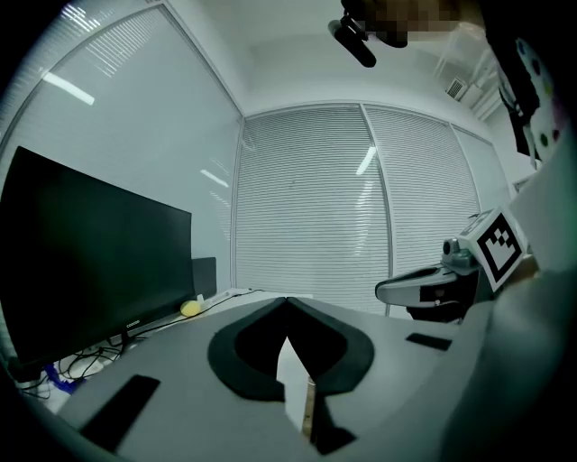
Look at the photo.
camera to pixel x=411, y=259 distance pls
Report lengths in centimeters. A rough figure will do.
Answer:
Around 77 cm.
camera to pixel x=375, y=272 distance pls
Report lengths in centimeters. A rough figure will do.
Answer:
Around 81 cm.
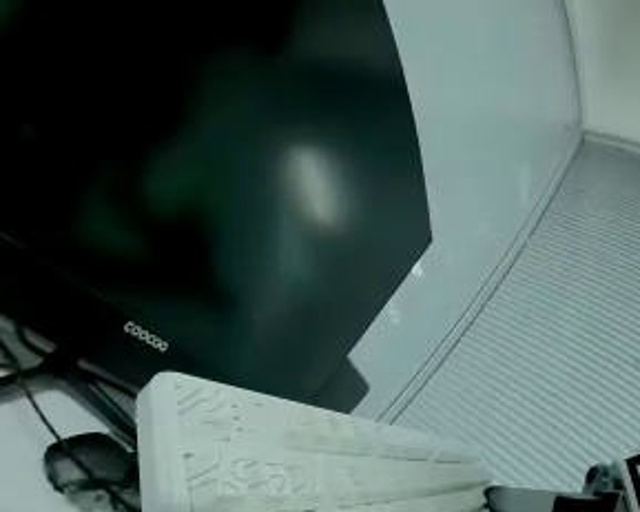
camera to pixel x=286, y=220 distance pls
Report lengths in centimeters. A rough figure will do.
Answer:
Around 30 cm.
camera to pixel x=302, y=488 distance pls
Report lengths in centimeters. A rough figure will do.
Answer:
Around 9 cm.
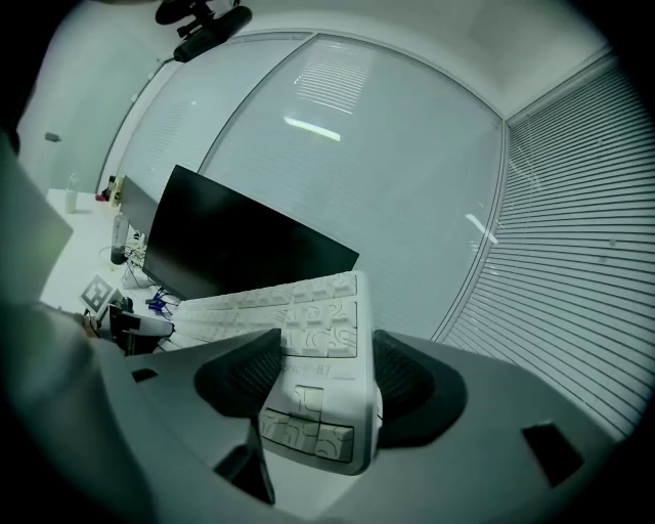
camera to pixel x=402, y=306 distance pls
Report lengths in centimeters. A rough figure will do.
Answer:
Around 54 cm.
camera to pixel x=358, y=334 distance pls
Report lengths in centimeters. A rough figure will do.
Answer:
Around 8 cm.
